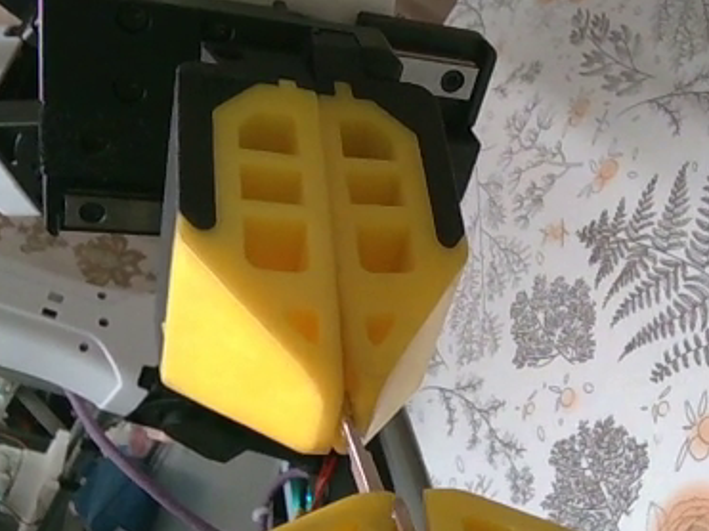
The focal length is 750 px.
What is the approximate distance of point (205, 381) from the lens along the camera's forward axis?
12.6 cm

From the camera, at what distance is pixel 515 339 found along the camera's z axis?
0.40 m

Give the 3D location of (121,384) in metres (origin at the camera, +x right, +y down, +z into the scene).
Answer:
(-0.133, 0.068, 0.439)

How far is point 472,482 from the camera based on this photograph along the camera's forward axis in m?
0.39

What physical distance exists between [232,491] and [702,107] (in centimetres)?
52.1

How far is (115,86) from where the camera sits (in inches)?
6.10

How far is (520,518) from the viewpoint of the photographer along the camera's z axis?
0.264 feet

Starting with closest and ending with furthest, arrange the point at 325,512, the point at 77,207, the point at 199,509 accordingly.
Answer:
the point at 325,512, the point at 77,207, the point at 199,509

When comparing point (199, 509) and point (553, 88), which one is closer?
point (553, 88)

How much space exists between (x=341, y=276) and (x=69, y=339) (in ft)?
1.15

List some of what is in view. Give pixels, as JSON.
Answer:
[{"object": "thin brown-orange metal key", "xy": [352, 455]}]

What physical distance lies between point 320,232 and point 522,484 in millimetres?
272

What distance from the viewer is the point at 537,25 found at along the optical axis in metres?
0.50

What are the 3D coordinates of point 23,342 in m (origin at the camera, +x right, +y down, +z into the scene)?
(-0.181, 0.042, 0.421)

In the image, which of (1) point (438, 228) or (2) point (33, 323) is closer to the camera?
(1) point (438, 228)

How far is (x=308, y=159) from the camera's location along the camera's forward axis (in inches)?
5.15

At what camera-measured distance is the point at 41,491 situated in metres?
1.34

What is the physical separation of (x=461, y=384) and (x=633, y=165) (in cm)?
15.7
